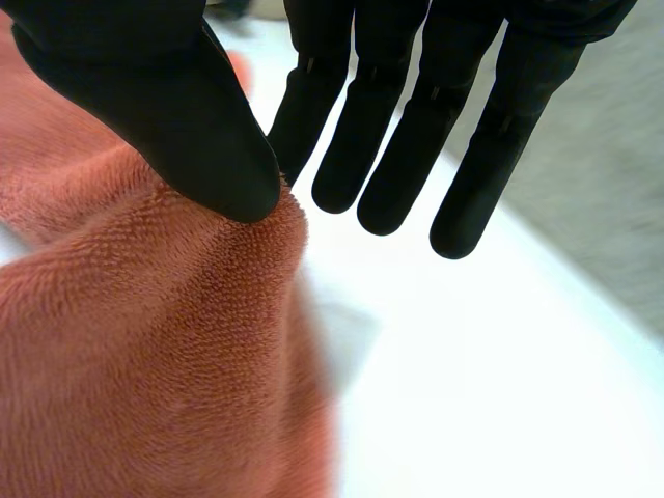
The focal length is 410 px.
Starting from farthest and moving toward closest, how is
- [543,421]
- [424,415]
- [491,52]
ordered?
[491,52] > [543,421] > [424,415]

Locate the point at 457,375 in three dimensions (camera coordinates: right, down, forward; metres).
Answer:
(0.091, 0.092, 0.290)

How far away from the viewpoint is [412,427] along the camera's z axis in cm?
23.2

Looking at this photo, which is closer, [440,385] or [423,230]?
[440,385]

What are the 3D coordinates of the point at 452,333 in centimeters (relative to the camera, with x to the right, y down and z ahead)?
(9.9, 7.0, 32.6)

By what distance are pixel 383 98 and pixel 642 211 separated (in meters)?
0.62

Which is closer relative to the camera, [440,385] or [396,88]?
[396,88]

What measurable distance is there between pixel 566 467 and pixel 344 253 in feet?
0.72

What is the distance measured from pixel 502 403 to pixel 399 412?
107 mm

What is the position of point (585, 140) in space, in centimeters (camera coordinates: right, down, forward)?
(37.6, -15.4, 59.3)

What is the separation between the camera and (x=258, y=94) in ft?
1.51

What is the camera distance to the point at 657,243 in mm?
581

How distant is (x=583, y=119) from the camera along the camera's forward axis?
1.928 ft

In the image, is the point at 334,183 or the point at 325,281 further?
the point at 325,281

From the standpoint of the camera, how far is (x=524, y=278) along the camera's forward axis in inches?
20.03

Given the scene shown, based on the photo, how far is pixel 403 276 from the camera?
34.5cm

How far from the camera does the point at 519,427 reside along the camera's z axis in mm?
287

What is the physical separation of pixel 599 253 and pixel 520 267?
18.7cm

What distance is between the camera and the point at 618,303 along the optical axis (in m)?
0.62

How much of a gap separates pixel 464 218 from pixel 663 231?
630 mm

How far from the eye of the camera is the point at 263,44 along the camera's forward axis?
60.2 centimetres

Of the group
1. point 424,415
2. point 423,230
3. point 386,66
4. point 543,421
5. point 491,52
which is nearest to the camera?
point 386,66
